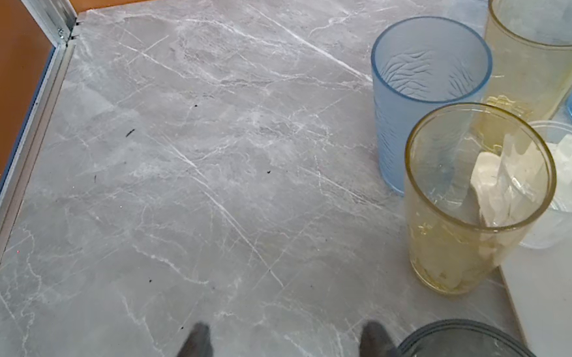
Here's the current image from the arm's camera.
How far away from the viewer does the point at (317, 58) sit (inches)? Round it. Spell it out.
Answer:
twenty inches
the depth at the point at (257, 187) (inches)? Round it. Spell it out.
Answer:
seventeen inches
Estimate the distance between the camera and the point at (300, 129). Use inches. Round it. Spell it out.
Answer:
eighteen inches
